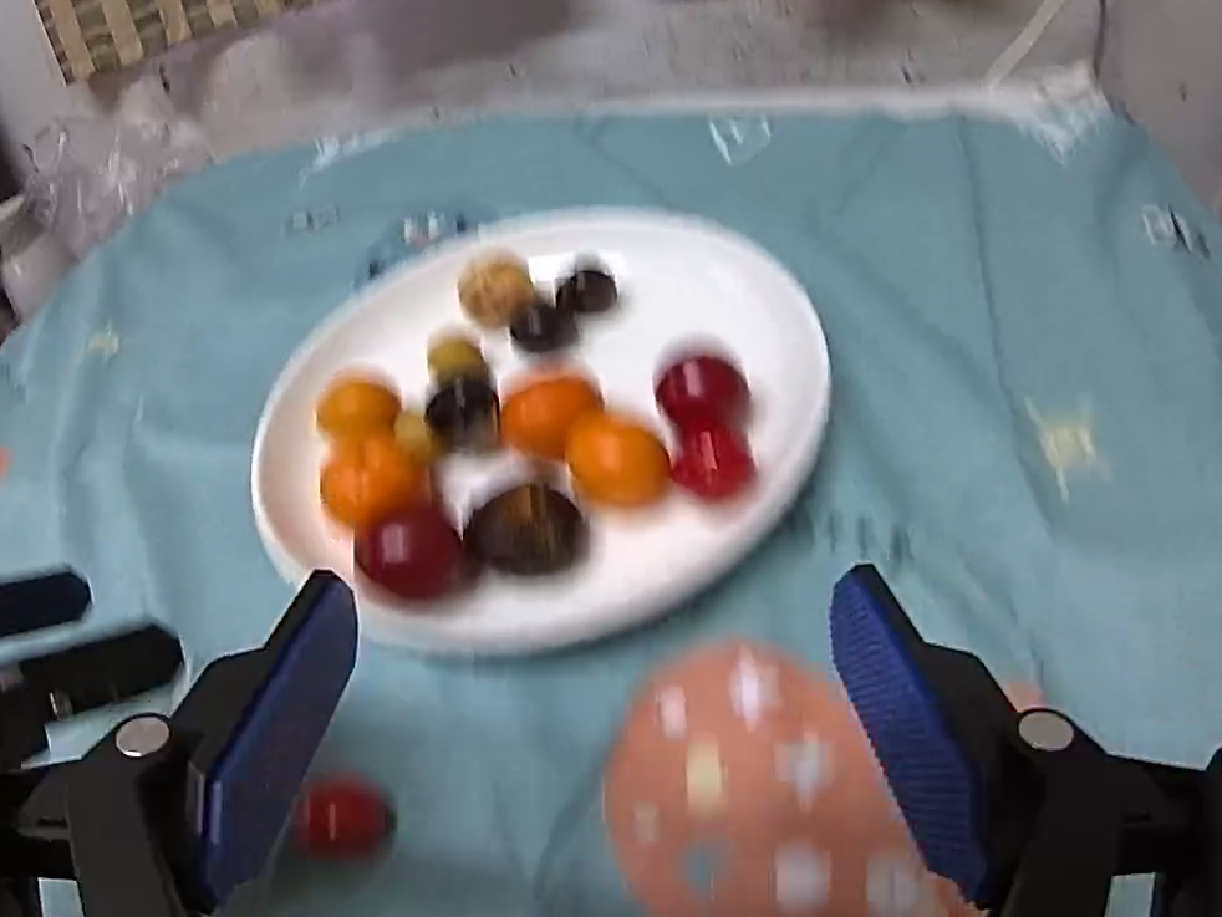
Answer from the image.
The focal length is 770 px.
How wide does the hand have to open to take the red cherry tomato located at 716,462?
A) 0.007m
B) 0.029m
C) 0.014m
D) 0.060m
B
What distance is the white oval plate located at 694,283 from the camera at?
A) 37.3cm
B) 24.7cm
A
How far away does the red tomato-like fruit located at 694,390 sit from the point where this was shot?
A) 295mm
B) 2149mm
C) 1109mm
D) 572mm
A
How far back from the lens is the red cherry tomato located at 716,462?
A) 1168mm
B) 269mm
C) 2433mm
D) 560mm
B
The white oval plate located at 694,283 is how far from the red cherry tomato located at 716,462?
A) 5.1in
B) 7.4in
A
